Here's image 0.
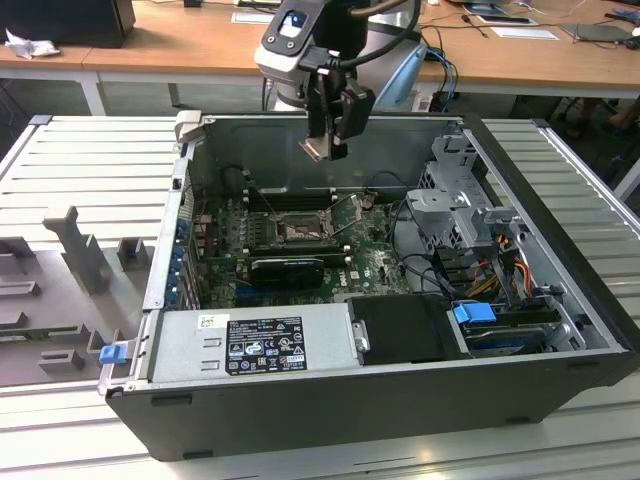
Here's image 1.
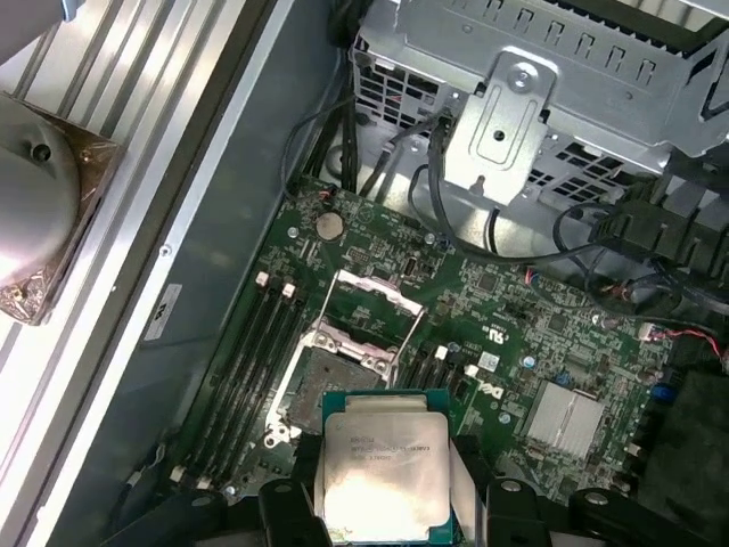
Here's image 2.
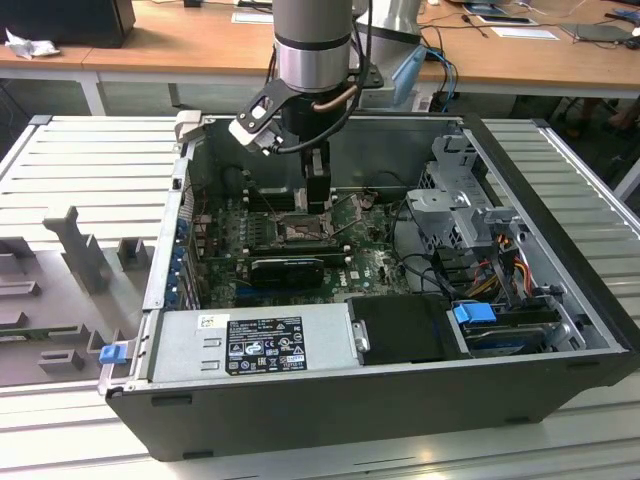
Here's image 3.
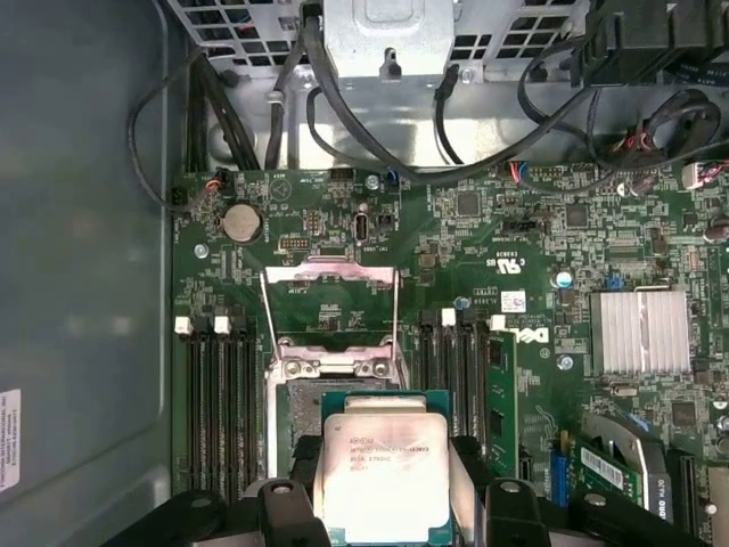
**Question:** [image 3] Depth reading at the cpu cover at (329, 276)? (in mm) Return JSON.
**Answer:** {"value_mm": 245}

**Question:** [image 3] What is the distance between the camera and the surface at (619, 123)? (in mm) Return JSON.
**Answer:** {"value_mm": 247}

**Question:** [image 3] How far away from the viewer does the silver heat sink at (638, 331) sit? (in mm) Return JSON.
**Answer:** {"value_mm": 226}

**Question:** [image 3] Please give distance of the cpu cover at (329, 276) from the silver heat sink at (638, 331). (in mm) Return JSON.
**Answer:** {"value_mm": 160}

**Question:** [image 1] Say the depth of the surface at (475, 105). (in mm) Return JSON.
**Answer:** {"value_mm": 256}

